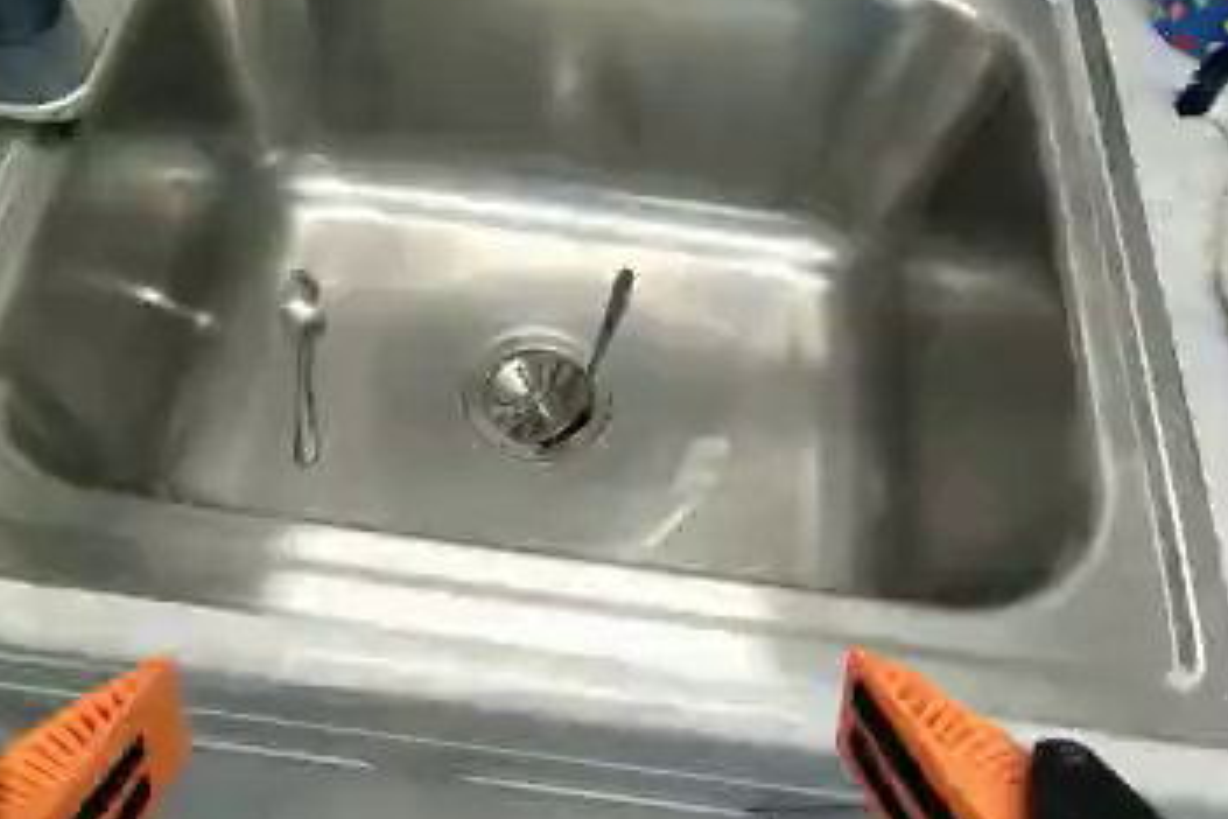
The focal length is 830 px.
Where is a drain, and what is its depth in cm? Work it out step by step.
Pixel: (537, 404)
Endpoints: (496, 347), (568, 450)
Apparent span = √((568 − 496)² + (450 − 347)²) = 126 px
Actual span ≈ 9.4 cm
Distance = focal length × actual span / apparent span = 830 × 9.4 / 126 = 61.9 cm
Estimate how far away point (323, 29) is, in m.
0.547
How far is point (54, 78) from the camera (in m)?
0.420
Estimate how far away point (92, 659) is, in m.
0.337
